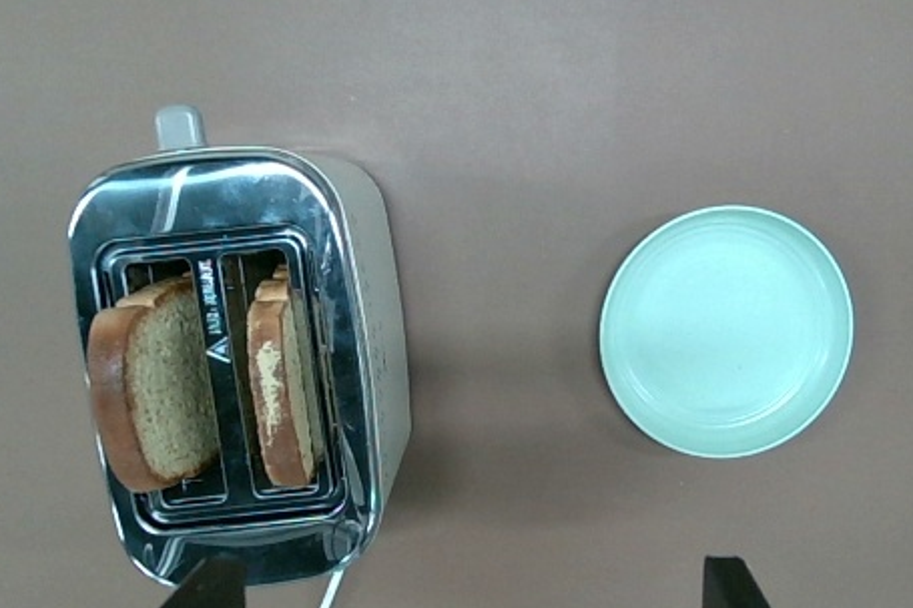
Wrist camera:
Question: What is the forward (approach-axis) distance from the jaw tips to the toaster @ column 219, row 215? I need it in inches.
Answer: 10.0 inches along the approach axis.

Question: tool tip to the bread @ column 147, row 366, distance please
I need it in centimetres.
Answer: Around 29.7 centimetres, I'd say.

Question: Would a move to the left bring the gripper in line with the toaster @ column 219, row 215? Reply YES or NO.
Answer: YES

